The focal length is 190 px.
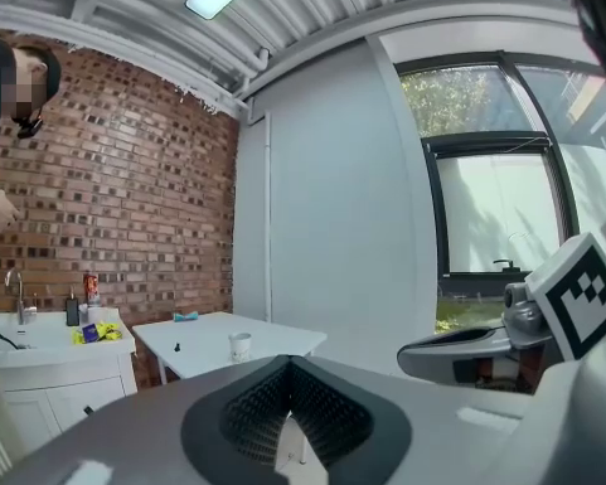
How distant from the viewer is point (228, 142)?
152.1 cm

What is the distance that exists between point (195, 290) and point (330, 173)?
1.162 meters

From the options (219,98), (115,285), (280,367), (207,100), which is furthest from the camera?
(219,98)

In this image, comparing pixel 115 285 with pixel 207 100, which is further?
pixel 207 100

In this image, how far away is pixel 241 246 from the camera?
1.428 m

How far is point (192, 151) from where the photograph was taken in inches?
47.86

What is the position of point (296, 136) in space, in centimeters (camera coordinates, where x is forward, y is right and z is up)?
(126.1, -3.5, 74.6)

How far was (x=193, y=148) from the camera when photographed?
1224 millimetres

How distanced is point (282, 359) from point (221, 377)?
0.038 meters

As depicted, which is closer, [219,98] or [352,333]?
[352,333]

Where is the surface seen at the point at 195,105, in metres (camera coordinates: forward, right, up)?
(1.239, -0.834, 1.140)

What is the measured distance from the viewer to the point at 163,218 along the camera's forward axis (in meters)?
1.017

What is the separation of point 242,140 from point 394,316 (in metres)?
1.786

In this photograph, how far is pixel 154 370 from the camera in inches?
31.82

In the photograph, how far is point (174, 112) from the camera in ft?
3.564

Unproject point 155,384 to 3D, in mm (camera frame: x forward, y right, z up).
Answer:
(786, -914, -879)

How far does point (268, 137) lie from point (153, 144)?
0.831m

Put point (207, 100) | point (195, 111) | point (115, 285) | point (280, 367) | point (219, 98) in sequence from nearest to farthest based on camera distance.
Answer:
1. point (280, 367)
2. point (115, 285)
3. point (195, 111)
4. point (207, 100)
5. point (219, 98)

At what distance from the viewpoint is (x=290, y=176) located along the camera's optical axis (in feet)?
4.097

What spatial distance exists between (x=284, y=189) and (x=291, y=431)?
1.489 meters

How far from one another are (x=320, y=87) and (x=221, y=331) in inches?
66.77

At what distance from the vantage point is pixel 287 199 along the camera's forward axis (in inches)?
48.71

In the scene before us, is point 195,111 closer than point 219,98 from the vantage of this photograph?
Yes
